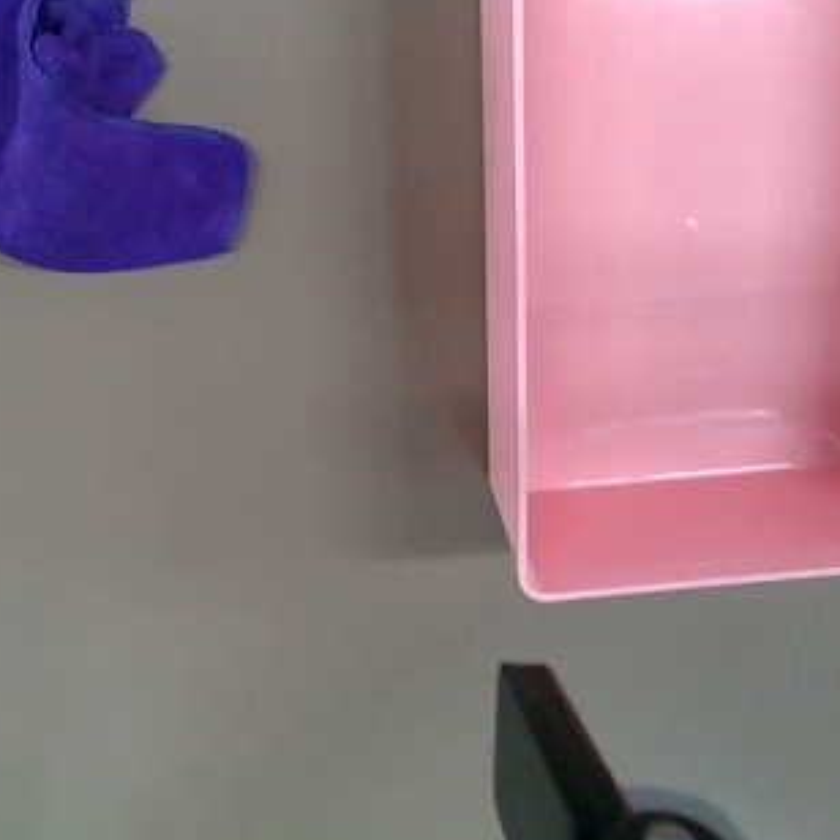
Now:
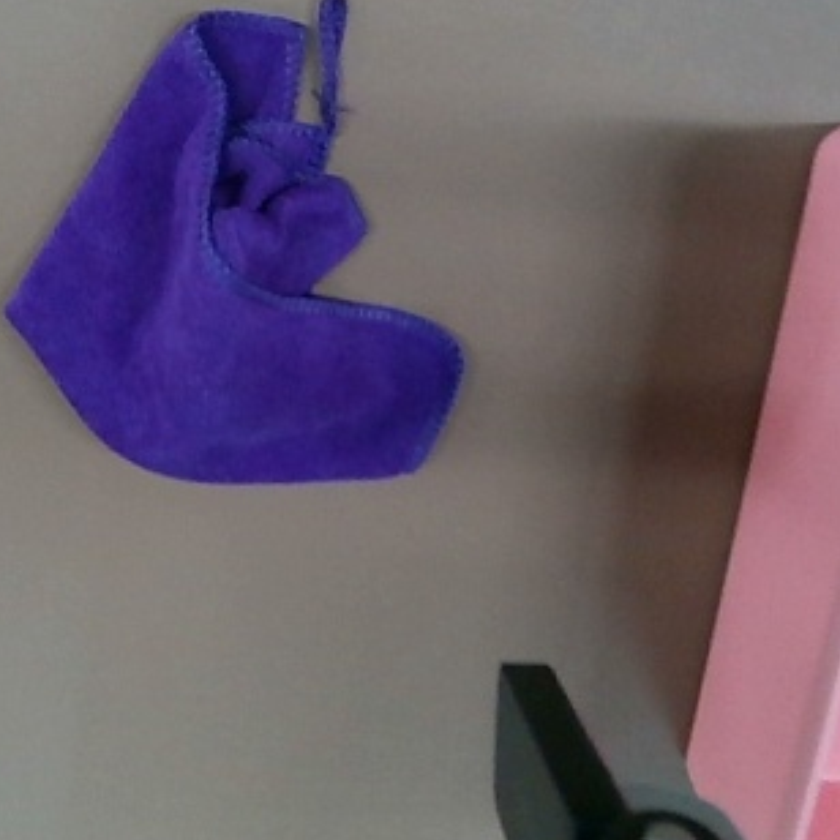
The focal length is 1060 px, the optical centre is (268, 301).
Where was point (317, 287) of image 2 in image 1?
[135, 114]
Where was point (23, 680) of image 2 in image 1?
out of view
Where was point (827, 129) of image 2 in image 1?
out of view
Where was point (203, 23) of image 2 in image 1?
out of view
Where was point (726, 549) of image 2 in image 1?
[482, 295]
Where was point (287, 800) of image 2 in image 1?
[177, 550]
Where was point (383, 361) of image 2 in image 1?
[188, 162]
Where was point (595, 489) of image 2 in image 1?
[371, 255]
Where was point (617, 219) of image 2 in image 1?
[347, 39]
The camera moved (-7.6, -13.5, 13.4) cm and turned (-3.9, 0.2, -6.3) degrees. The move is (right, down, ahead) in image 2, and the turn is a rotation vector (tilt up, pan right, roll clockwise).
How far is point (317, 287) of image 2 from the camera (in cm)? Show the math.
Match in image 1: (135, 114)
Lens distortion: small
With the camera's turn undone = (135, 114) rotated by (3.9, -0.2, 6.3) degrees = (155, 25)
Parallax in y = 25 - 287 = -262 px
Pixels from centre = 25 - 301 = -276 px
Depth = (focal length × move down - pixels from centre × move ahead) / parallax = (1060 × (-13.5) - (-276) × 13.4) / (-262) = (-14310 - (-3698.4)) / (-262) = -10611.6 / (-262) = 40.5 cm
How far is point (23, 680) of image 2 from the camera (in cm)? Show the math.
Match in image 1: out of view, so can't triangulate
Estimated depth ≈ 46.1 cm
